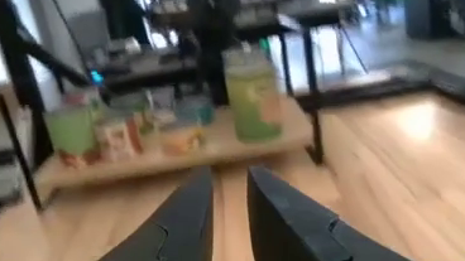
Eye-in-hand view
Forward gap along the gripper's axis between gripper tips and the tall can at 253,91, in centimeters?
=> ~41.4 cm
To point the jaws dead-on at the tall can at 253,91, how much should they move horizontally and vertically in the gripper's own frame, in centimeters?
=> right: 6.3 cm, down: 10.6 cm
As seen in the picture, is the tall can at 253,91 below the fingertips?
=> no
